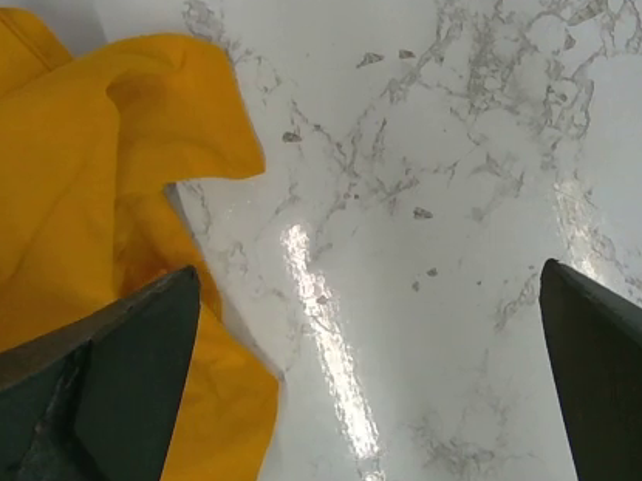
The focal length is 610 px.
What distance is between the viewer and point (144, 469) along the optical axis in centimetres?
11.7

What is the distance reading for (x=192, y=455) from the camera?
0.298m

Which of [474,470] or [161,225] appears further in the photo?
[474,470]

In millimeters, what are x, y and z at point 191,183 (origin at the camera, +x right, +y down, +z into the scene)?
(-73, -33, 351)

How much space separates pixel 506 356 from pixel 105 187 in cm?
23.0

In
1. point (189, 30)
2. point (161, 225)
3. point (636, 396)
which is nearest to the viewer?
point (636, 396)

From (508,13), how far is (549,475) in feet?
0.872

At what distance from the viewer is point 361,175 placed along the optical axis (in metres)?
0.341

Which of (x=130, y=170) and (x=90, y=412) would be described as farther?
(x=130, y=170)

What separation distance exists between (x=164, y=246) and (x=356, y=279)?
10.5 cm

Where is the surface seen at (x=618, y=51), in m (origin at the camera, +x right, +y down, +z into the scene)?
(0.167, -0.106, 0.321)

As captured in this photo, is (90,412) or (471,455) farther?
(471,455)

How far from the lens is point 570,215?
33.2 cm

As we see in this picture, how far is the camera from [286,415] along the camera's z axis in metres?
0.358

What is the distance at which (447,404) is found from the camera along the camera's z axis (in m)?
0.348

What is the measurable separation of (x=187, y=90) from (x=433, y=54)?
0.444 ft

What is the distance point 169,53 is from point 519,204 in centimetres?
20.4

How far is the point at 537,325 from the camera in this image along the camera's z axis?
0.340 metres

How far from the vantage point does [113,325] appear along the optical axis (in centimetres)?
10.5

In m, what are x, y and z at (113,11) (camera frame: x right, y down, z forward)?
(-0.117, -0.130, 0.346)

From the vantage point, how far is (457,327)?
13.54 inches

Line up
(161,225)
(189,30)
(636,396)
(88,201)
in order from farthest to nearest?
1. (189,30)
2. (161,225)
3. (88,201)
4. (636,396)

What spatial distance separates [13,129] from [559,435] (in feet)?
1.055
